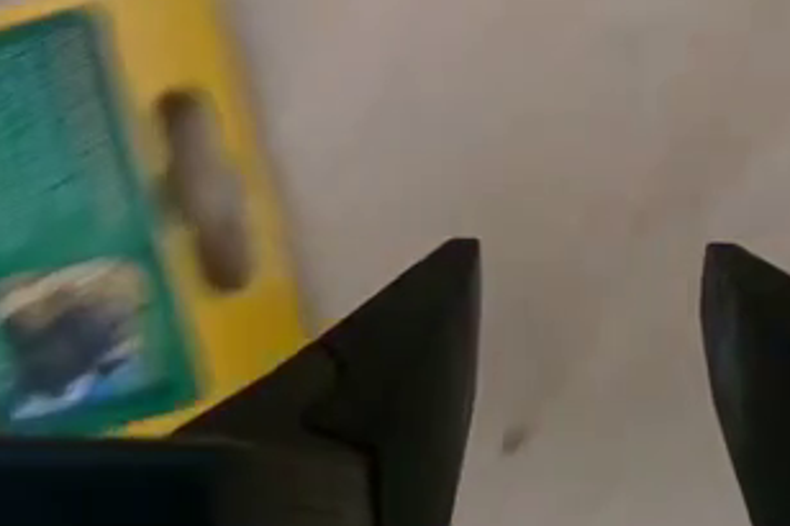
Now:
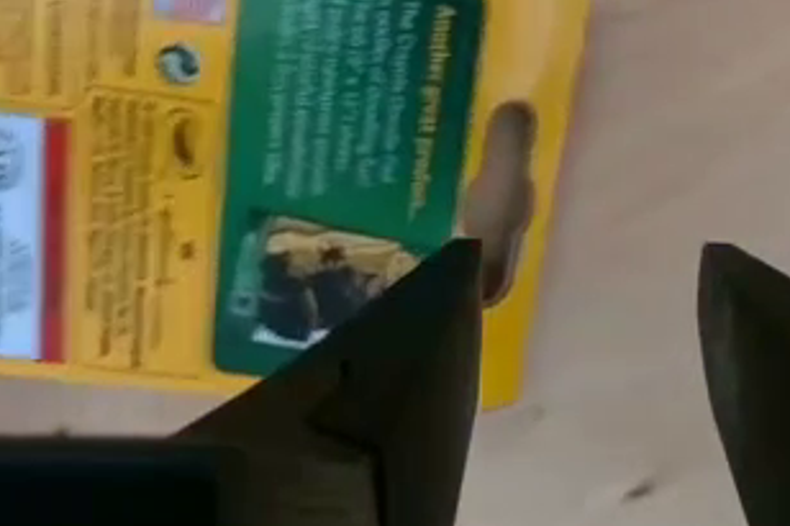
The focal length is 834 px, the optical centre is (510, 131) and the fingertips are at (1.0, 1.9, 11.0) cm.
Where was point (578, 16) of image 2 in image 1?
out of view
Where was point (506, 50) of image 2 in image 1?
[141, 47]
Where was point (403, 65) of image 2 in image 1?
[57, 94]
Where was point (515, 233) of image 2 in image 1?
[236, 210]
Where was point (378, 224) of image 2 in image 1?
[91, 246]
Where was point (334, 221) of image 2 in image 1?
[50, 261]
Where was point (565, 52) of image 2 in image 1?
[200, 28]
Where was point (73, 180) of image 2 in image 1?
out of view
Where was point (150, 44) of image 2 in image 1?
out of view
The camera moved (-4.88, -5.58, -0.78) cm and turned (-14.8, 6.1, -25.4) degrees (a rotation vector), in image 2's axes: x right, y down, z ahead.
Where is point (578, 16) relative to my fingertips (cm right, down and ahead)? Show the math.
In image 1: out of view, so can't triangulate
Depth by eye ~ 11.8 cm
Right of the camera = (x - centre x) * depth / focal length = (578 - 510) * 11.8 / 834 = 1.0 cm
Down from the camera = (y - centre y) * depth / focal length = (16 - 131) * 11.8 / 834 = -1.6 cm
Offset = (right, down, depth) - fingertips = (1.0, -1.6, 11.8) - (1.0, 1.9, 11.0) = (0.0, -3.5, 0.8) cm
Between the fingers? no
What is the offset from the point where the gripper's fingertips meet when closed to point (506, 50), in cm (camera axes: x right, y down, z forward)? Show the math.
In image 1: (141, 47)
Lens distortion: small
With the camera's turn undone = (141, 47) rotated by (14.8, -6.1, 25.4) degrees = (127, -386)
Disparity in y = -386 - 50 = -436 px
Pixels from centre = -386 - 131 = -517 px
Depth = (focal length * move down - pixels from centre * move ahead) / disparity = (834 * (-5.58) - (-517) * (-0.78)) / (-436) = (-4653.72 - 403.26) / (-436) = -5056.98 / (-436) = 11.6 cm
Right of the camera = (x - centre x) * depth / focal length = (506 - 510) * 11.6 / 834 = -0.1 cm
Down from the camera = (y - centre y) * depth / focal length = (50 - 131) * 11.6 / 834 = -1.1 cm
Offset = (right, down, depth) - fingertips = (-0.1, -1.1, 11.6) - (1.0, 1.9, 11.0) = (-1.1, -3.0, 0.6) cm
Between the fingers? no
